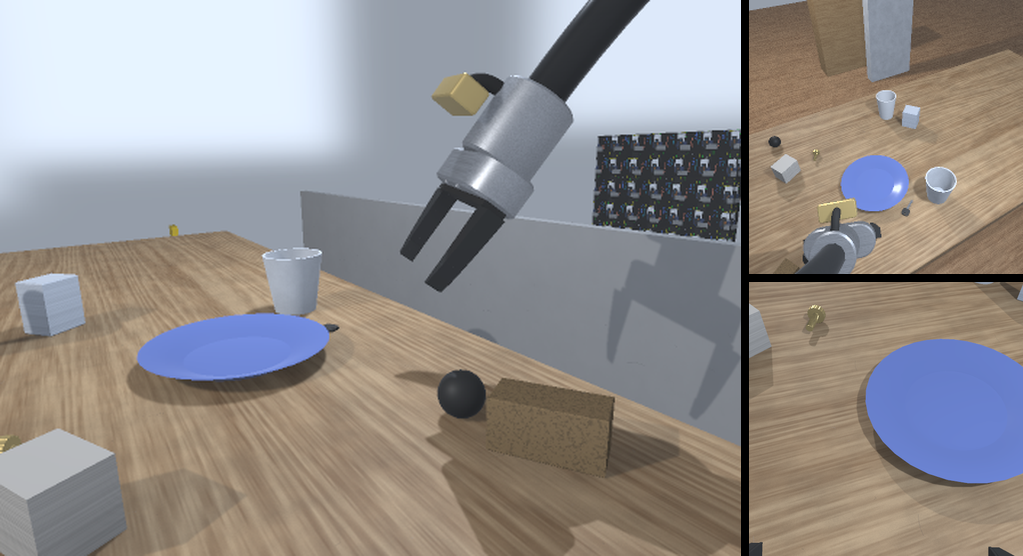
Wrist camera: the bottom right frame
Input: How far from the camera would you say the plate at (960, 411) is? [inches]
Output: The depth is 12.8 inches.
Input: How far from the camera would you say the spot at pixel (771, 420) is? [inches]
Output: The depth is 12.4 inches.
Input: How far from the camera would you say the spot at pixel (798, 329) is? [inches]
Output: The depth is 16.2 inches.
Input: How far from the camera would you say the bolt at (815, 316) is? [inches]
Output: The depth is 15.9 inches.
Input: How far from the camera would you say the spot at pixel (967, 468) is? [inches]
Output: The depth is 10.6 inches.
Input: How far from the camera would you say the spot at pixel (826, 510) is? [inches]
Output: The depth is 10.1 inches.
